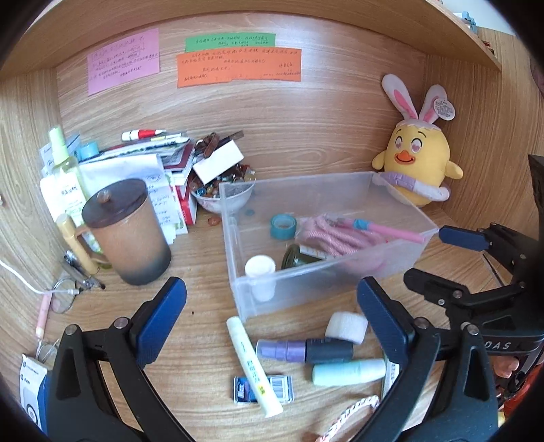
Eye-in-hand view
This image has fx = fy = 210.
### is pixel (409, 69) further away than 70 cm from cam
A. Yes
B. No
B

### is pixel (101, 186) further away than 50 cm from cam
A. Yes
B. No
B

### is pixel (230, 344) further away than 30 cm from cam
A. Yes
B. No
B

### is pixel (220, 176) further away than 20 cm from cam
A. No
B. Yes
B

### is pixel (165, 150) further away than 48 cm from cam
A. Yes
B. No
B

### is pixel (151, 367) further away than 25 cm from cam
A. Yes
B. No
B

